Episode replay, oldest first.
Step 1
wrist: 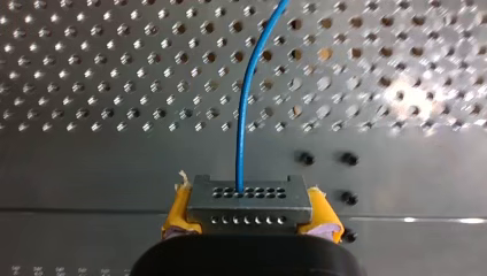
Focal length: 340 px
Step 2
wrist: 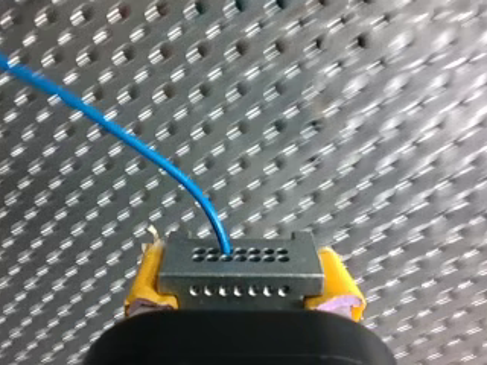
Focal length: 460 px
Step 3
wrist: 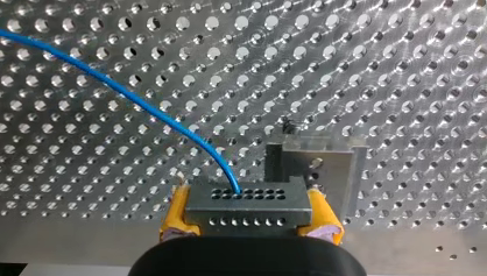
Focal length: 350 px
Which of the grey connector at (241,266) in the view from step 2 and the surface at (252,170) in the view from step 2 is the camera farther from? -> The surface at (252,170) in the view from step 2
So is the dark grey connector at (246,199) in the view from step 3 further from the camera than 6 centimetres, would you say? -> Yep
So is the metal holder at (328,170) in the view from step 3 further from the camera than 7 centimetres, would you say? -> Yep
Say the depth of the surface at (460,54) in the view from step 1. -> 22.9 centimetres
